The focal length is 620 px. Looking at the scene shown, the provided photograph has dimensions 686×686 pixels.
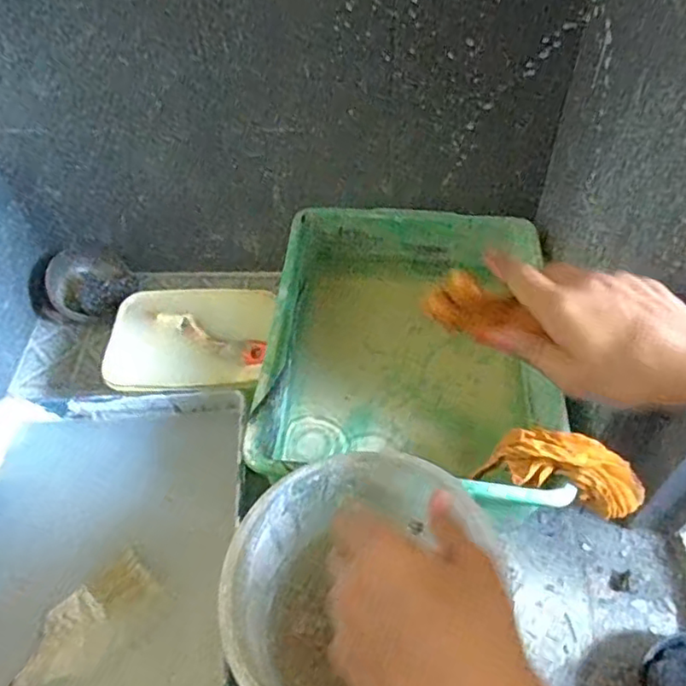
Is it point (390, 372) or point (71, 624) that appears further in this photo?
point (390, 372)

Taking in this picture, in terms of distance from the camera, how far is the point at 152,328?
2.446ft

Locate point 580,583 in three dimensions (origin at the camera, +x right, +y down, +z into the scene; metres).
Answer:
(0.243, 0.245, 0.635)

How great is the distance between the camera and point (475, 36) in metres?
0.658

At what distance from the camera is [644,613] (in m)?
0.612

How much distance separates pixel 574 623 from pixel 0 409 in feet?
2.099

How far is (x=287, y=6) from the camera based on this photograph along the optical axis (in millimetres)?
638

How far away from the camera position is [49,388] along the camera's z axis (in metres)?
0.810

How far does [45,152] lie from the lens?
0.773 m

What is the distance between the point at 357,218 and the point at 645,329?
0.491 m

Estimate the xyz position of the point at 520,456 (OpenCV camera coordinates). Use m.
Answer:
(0.163, 0.104, 0.568)

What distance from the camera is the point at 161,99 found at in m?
0.721

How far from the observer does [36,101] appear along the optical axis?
72.4cm

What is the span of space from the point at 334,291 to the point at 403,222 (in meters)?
0.128

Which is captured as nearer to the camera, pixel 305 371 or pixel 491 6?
pixel 491 6

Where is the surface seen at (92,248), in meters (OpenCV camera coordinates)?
(-0.348, -0.131, 0.874)

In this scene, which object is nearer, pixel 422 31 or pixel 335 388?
pixel 422 31

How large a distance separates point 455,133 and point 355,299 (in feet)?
0.795

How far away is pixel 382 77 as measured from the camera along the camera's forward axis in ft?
2.274

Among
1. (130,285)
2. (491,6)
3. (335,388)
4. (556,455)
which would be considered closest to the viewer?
(556,455)

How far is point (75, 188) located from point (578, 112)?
0.619 meters

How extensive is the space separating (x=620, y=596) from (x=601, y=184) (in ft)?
1.347

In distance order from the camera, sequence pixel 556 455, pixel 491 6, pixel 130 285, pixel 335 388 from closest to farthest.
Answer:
pixel 556 455 < pixel 491 6 < pixel 335 388 < pixel 130 285
